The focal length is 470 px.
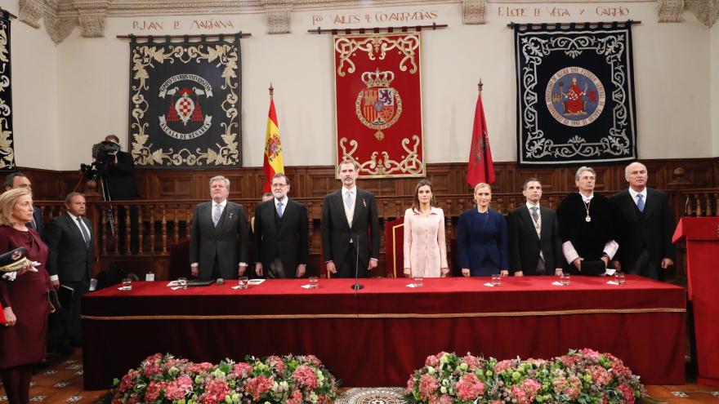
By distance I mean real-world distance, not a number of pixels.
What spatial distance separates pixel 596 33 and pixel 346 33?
3.75 meters

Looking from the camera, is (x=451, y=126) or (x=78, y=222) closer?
(x=78, y=222)

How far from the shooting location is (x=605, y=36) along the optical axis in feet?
23.1

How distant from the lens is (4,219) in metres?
2.75

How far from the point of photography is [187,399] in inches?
105

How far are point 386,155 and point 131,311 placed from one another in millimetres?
4770

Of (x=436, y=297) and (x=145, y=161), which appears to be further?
(x=145, y=161)

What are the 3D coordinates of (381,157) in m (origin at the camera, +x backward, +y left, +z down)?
(-7.21, -0.33, -0.68)

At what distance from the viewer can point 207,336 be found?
3072mm

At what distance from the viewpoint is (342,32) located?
7172 millimetres

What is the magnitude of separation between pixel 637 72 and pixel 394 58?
3.68m

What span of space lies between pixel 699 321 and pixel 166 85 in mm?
7124

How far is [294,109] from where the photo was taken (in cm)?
729

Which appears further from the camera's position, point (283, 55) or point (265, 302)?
point (283, 55)

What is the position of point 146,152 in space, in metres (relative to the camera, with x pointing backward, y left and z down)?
(-7.23, 3.27, -0.76)

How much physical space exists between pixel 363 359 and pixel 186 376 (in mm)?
1086

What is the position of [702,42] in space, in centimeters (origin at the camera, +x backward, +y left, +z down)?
(-708, -515, -241)

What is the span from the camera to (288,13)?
284 inches

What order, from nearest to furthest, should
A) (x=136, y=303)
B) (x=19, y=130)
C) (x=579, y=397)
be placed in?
(x=579, y=397)
(x=136, y=303)
(x=19, y=130)

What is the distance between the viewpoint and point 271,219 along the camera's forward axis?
4.16 metres

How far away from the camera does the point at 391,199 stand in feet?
20.8

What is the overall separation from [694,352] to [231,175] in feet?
20.1

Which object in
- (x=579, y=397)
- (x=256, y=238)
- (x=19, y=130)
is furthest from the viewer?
(x=19, y=130)
